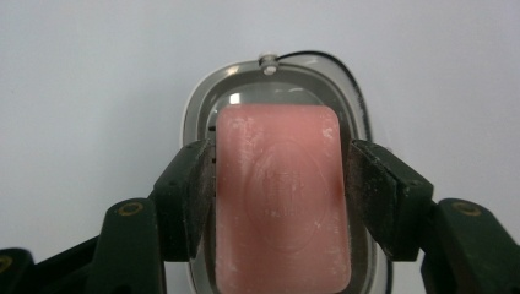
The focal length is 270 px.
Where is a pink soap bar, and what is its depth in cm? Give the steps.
Location: (283, 249)
Endpoints: (216, 199), (344, 199)
Size in pixels = 344 - 216 = 128 px
True size ≈ 4.4 cm
Depth = focal length * true size / size in pixels = 270 * 4.4 / 128 = 9.3 cm
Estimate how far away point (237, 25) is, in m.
0.19
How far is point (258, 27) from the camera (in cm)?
18.7
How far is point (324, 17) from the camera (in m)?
0.18
